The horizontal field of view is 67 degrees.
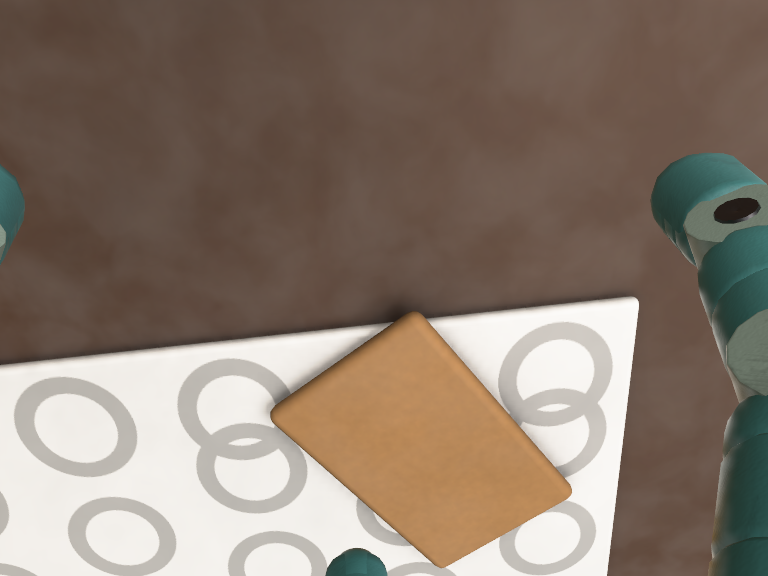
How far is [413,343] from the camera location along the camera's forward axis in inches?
11.33

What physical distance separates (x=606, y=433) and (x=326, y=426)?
0.162 metres

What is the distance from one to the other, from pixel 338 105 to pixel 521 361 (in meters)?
0.161

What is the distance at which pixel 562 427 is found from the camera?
1.092 ft

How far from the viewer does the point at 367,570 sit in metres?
0.162

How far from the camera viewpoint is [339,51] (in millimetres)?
245

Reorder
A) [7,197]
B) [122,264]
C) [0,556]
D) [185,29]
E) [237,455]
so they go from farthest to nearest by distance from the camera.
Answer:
[0,556] → [237,455] → [122,264] → [185,29] → [7,197]

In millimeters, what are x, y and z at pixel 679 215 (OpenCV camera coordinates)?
(54, -13, 106)

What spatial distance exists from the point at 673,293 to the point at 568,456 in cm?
11.2

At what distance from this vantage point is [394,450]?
1.043ft

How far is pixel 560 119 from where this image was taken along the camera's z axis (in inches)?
10.34

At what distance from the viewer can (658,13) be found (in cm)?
24.5

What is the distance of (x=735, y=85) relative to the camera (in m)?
0.260

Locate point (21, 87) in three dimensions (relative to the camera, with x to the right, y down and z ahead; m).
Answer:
(-0.152, -0.084, 0.244)

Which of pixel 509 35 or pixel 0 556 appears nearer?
pixel 509 35

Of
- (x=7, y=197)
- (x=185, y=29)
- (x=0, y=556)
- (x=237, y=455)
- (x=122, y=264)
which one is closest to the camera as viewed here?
(x=7, y=197)

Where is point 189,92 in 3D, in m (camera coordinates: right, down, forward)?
(-0.083, -0.083, 0.249)

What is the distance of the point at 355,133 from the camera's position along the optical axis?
10.25 inches

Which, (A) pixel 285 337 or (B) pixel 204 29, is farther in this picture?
(A) pixel 285 337

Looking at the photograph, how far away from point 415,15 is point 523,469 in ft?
0.793

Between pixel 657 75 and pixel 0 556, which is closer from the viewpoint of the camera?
pixel 657 75

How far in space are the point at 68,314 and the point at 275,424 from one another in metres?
0.118

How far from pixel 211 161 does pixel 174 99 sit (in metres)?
0.030
